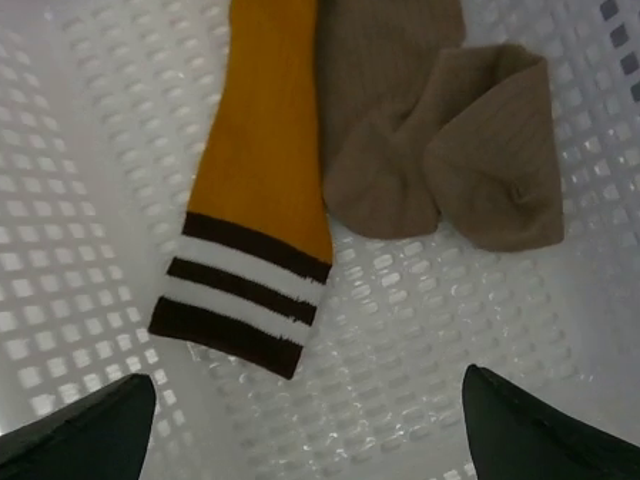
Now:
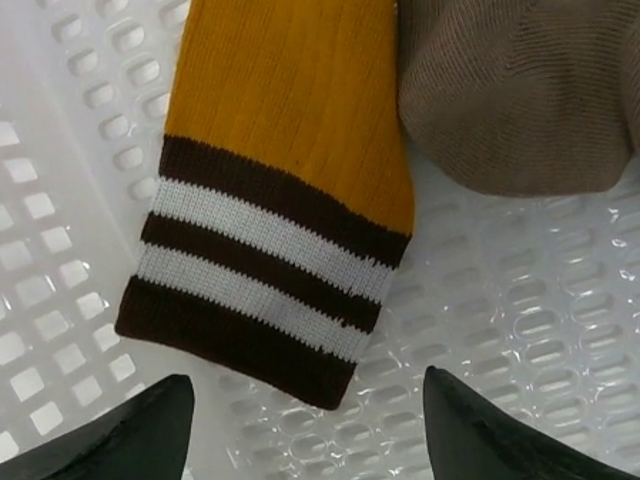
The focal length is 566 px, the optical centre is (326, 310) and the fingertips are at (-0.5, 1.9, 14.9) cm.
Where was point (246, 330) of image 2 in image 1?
[232, 327]
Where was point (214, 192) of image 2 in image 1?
[216, 244]
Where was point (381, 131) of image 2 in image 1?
[313, 206]
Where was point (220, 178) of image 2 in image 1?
[220, 236]
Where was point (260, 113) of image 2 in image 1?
[244, 198]
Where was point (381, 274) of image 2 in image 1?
[316, 287]
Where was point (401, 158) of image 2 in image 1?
[324, 220]
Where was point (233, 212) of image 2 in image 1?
[227, 255]
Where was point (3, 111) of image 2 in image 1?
[79, 177]
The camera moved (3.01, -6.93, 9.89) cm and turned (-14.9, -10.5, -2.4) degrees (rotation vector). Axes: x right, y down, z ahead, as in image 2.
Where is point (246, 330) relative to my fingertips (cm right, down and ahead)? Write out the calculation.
Same point in image 1: (232, 327)
Lens distortion: small
Corrected for the turn = (232, 327) rotated by (14.9, 10.5, 2.4) degrees = (339, 176)
Shift in y = 176 − 330 = -154 px
Pixels from centre = 176 − 310 = -134 px
Depth = (focal length × move down − pixels from centre × move ahead) ÷ shift = (566 × (-6.93) − (-134) × 9.89) ÷ (-154) = (-3922.38 − (-1325.26)) ÷ (-154) = -2597.12 ÷ (-154) = 16.9 cm
Right of the camera = (x − centre x) × depth ÷ focal length = (246 − 326) × 16.9 ÷ 566 = -2.4 cm
Down from the camera = (y − centre y) × depth ÷ focal length = (330 − 310) × 16.9 ÷ 566 = 0.6 cm
From the fingertips = (right, down, depth) − fingertips = (-2.4, 0.6, 16.9) − (-0.5, 1.9, 14.9) = (-1.9, -1.3, 2.0) cm
Between the fingers? no
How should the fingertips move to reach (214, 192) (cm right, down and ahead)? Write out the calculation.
Same point in image 1: (216, 244)
Lens distortion: small
Corrected for the turn = (216, 244) rotated by (14.9, 10.5, 2.4) degrees = (324, 86)
Shift in x = 324 − 214 = 110 px
Pixels from centre = 324 − 326 = -2 px
Depth = (focal length × move right − pixels from centre × move ahead) ÷ shift = (566 × 3.01 − (-2) × 9.89) ÷ 110 = (1703.66 − (-19.78)) ÷ 110 = 1723.44 ÷ 110 = 15.7 cm
Right of the camera = (x − centre x) × depth ÷ focal length = (214 − 326) × 15.7 ÷ 566 = -3.1 cm
Down from the camera = (y − centre y) × depth ÷ focal length = (192 − 310) × 15.7 ÷ 566 = -3.3 cm
From the fingertips = (right, down, depth) − fingertips = (-3.1, -3.3, 15.7) − (-0.5, 1.9, 14.9) = (-2.6, -5.2, 0.8) cm
Between the fingers? no
